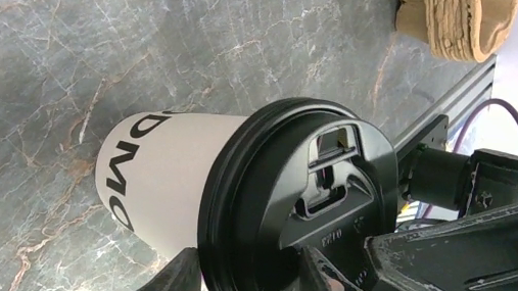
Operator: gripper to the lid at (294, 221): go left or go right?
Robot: right
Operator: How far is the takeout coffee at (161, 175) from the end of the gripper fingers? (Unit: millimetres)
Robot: 51
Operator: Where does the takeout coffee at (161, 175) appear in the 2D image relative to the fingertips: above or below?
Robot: above
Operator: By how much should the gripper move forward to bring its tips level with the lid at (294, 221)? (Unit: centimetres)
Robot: 0.8
